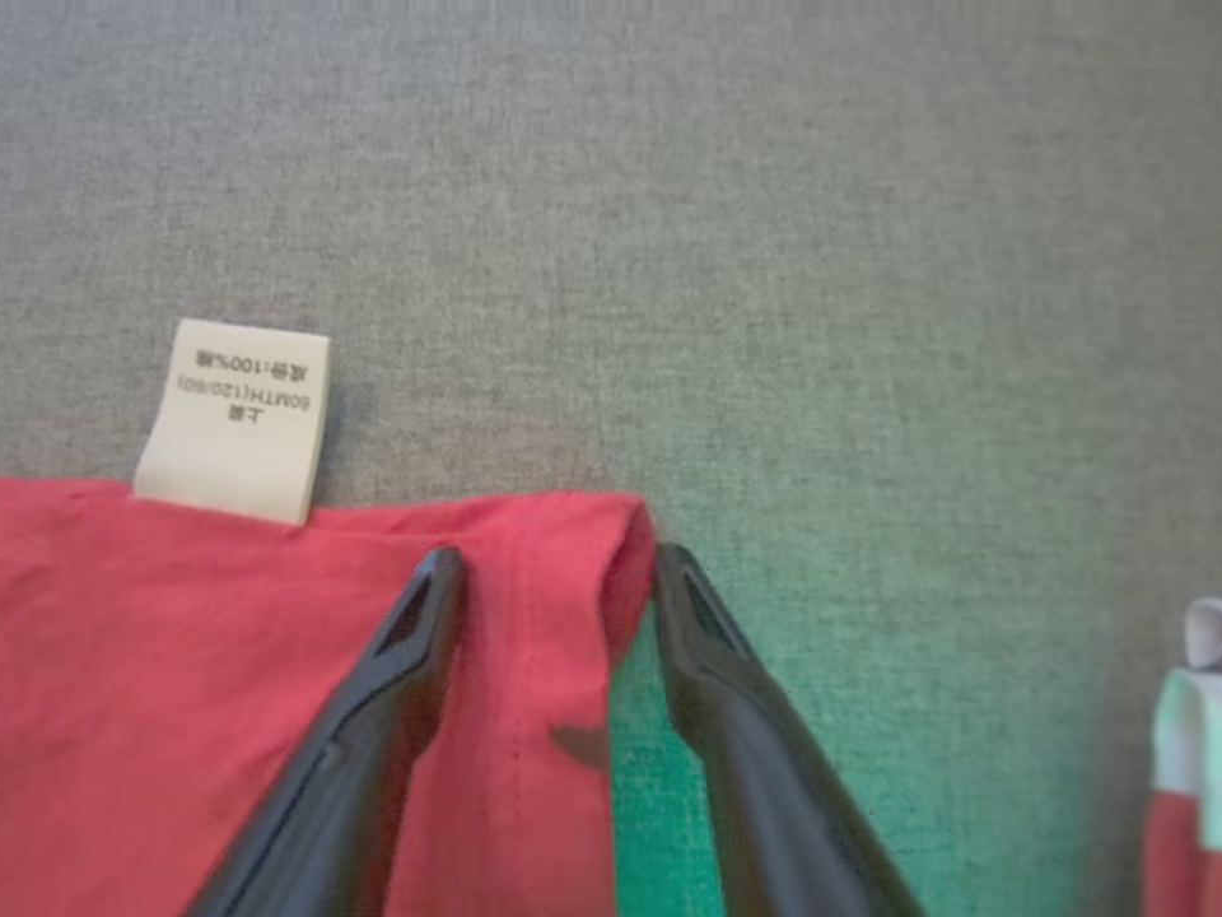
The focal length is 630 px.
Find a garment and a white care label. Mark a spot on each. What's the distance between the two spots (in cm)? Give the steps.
Garment: at (42, 657), depth ≈ 11.2 cm
White care label: at (234, 441), depth ≈ 11.4 cm
Offset across the image ≈ 5.2 cm
Depth offset = 11.4 - 11.2 = 0.2 cm
Total distance = √(offset across the image² + depth offset²) = √(5.2² + 0.2²) = 5.2 cm
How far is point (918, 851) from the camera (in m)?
0.10
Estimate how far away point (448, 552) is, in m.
0.10
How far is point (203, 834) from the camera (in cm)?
10.4
